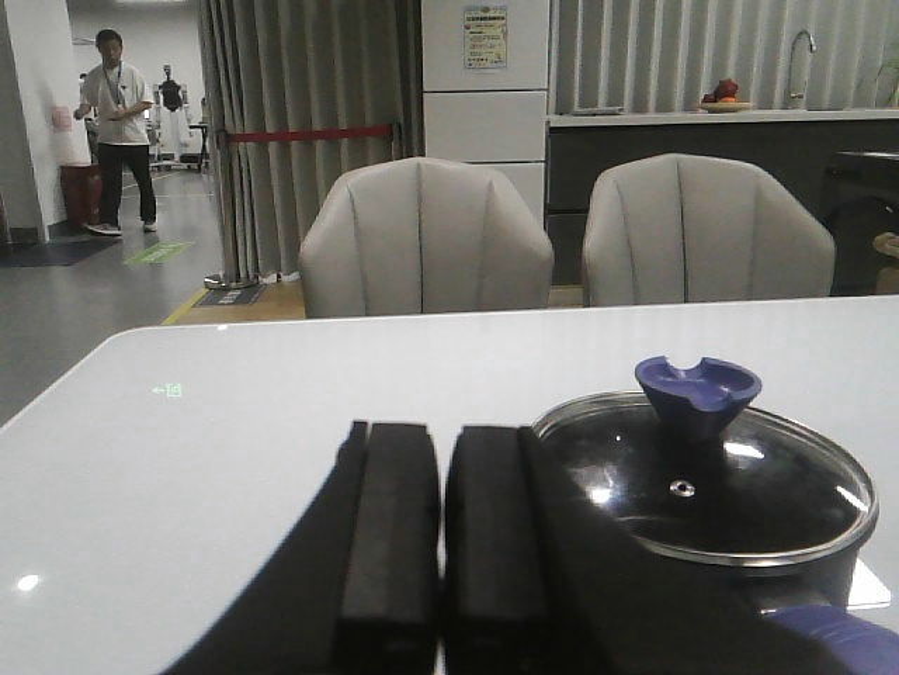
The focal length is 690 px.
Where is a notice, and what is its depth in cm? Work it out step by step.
Location: (486, 35)
Opposite edges: (464, 38), (507, 38)
Apparent span = 507 - 464 = 43 px
Real span: about 19.0 cm
Depth = focal length * real span / apparent span = 690 * 19.0 / 43 = 304.9 cm
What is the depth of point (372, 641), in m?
0.07
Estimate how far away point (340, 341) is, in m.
0.83
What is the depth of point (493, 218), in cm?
134.5
